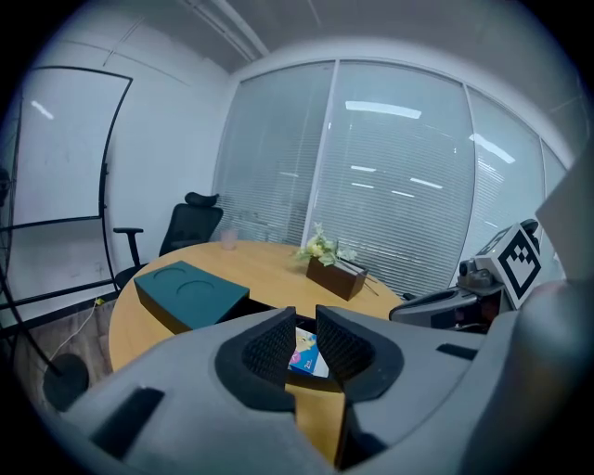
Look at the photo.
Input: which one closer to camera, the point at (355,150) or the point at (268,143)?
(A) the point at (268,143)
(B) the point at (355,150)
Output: B
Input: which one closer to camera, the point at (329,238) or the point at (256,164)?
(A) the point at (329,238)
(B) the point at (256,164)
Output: A
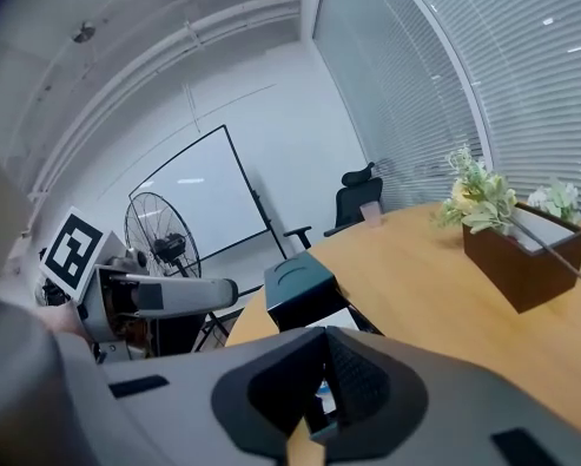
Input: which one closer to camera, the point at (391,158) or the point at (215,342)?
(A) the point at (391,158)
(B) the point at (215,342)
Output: A
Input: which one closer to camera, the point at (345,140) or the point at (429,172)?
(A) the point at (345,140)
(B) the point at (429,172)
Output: B
